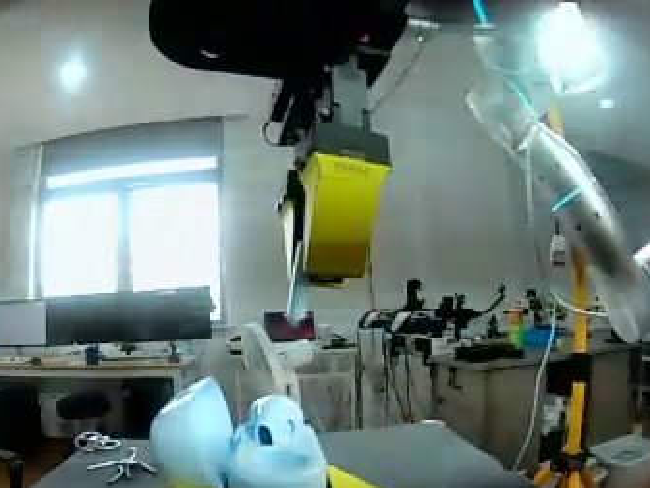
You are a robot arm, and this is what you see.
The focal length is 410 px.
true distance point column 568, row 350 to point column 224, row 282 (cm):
220.7
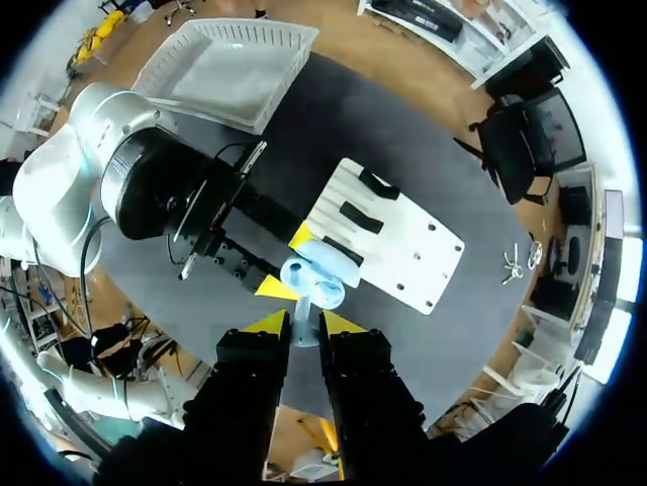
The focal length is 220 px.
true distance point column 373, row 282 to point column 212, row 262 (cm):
27.9
